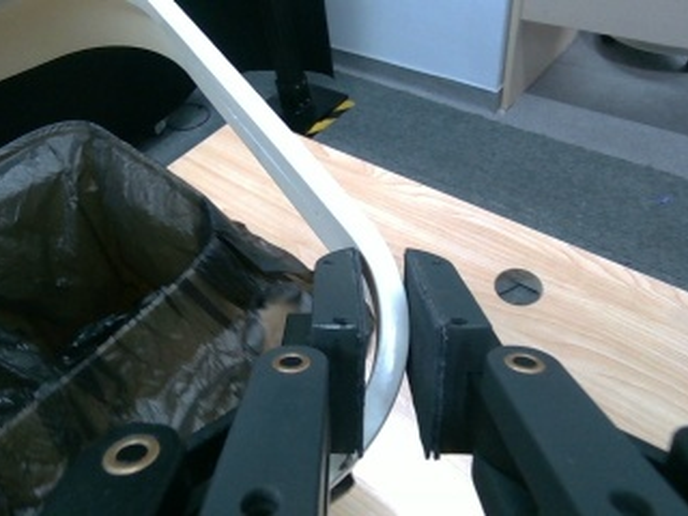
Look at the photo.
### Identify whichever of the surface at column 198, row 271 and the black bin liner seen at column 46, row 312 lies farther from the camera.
black bin liner seen at column 46, row 312

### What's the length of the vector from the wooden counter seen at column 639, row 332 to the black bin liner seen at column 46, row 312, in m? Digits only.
0.497

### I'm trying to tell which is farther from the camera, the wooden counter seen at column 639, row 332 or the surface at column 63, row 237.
wooden counter seen at column 639, row 332

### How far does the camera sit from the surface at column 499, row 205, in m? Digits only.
1.405

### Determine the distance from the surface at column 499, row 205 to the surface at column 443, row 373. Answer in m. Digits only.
1.412

